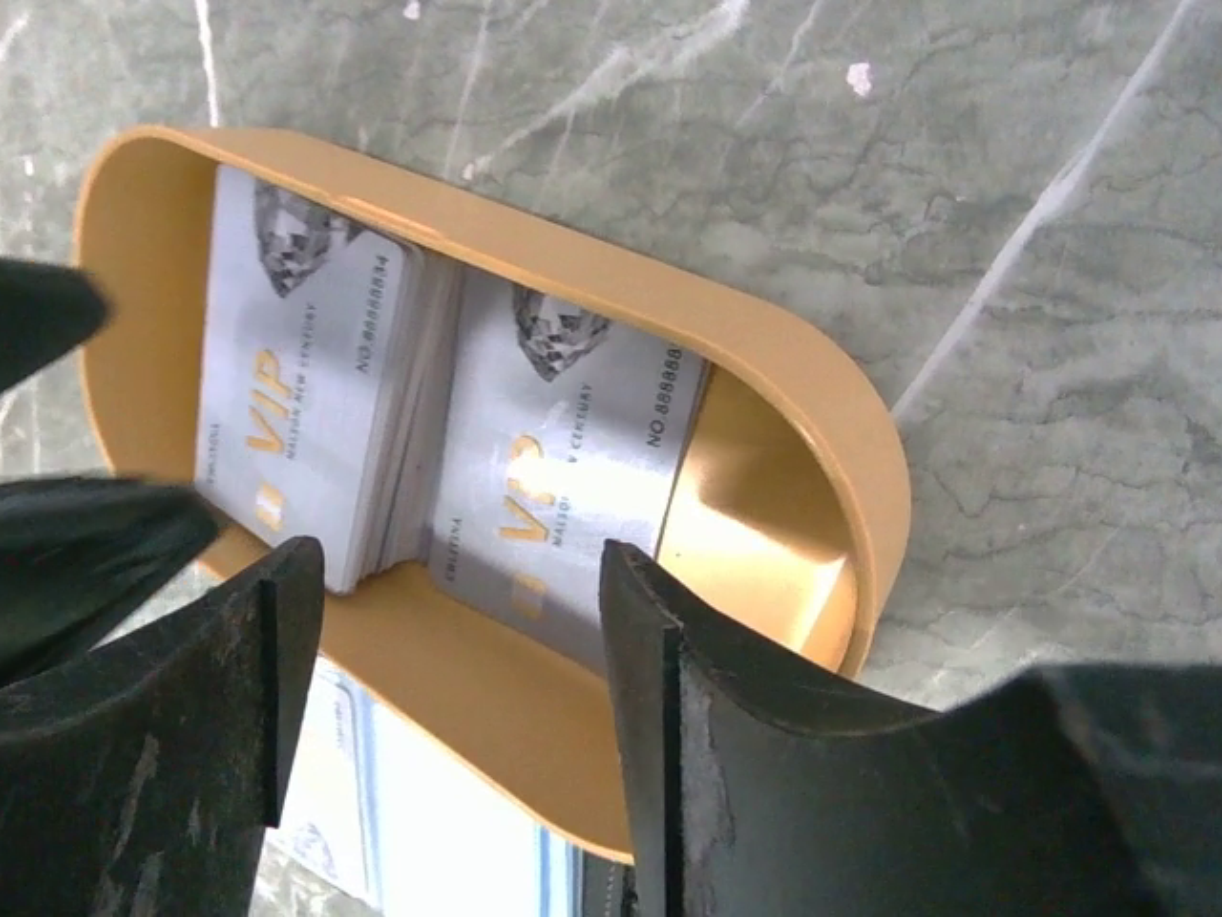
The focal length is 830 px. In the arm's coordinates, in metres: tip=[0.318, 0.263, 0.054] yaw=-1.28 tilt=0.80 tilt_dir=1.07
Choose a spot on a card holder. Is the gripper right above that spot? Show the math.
Card holder: at (789, 507)
Going straight down, the gripper lands at: (568, 496)
Error right in the picture ≈ 0.045 m
Error up in the picture ≈ 0.007 m
Picture right, in the arm's axes = (cos(yaw), sin(yaw)) = (cos(-1.28), sin(-1.28)) = (0.287, -0.958)
Picture up, in the arm's axes = (-sin(yaw), cos(yaw)) = (0.958, 0.287)
Move = error right · picture right + error up · picture up = 0.045 · (0.287, -0.958) + 0.007 · (0.958, 0.287) = (0.020, -0.041) m
New position = tip + move = (0.318, 0.263) + (0.020, -0.041) = (0.338, 0.222) m
Distance to move = √(0.020² + (-0.041)²) = 0.046 m
Lined up (within 0.02 m)? 0.046 ≥ 0.02, so no
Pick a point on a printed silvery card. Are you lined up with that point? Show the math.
Printed silvery card: at (575, 386)
Going straight down, the gripper lands at: (568, 496)
Error right in the picture ≈ 0.001 m
Error up in the picture ≈ 0.024 m
Picture right, in the arm's axes = (cos(yaw), sin(yaw)) = (cos(-1.28), sin(-1.28)) = (0.287, -0.958)
Picture up, in the arm's axes = (-sin(yaw), cos(yaw)) = (0.958, 0.287)
Move = error right · picture right + error up · picture up = 0.001 · (0.287, -0.958) + 0.024 · (0.958, 0.287) = (0.023, 0.006) m
New position = tip + move = (0.318, 0.263) + (0.023, 0.006) = (0.341, 0.269) m
Distance to move = √(0.023² + 0.006²) = 0.024 m
Lined up (within 0.02 m)? 0.024 ≥ 0.02, so no
